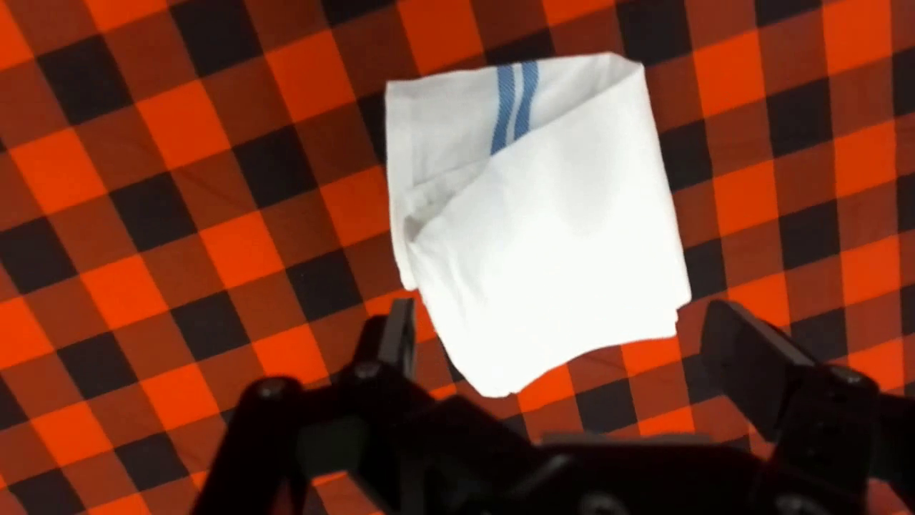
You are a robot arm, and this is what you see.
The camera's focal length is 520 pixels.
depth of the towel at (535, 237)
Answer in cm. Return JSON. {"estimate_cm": 33.4}
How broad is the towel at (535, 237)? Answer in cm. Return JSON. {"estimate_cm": 17.5}
